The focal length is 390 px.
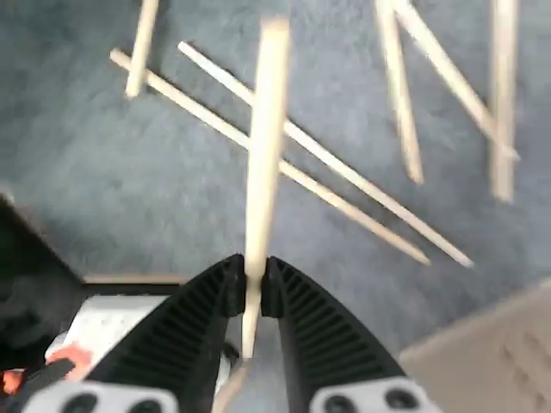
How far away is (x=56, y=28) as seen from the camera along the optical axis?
0.561ft

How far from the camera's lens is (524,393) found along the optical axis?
0.193 meters

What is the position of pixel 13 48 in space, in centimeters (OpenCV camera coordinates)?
(-12.2, -7.2, 17.5)

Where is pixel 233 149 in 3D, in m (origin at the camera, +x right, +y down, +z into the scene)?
(-0.025, -0.029, 0.195)

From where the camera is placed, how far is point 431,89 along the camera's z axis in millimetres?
182

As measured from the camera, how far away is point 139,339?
88 millimetres

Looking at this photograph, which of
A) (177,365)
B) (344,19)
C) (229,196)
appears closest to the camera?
(177,365)

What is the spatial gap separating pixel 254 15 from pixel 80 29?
7.7cm

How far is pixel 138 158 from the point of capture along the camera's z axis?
198mm

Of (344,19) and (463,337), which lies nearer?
(344,19)

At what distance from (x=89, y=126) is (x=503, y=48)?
196 mm

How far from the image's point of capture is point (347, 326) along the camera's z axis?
0.098m

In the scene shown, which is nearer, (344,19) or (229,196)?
(344,19)

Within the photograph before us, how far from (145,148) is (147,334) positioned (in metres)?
0.127

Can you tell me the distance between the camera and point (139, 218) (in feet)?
0.696

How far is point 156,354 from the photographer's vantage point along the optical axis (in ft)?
0.281

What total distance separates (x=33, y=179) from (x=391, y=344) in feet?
0.754

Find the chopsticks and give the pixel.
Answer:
[267, 103]
